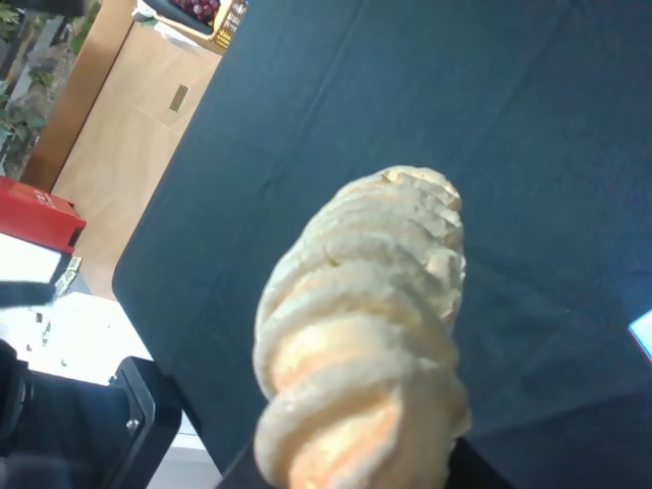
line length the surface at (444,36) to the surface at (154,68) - 413.7 cm
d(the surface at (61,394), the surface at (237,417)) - 14.7 cm
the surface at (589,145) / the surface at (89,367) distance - 162.5 cm
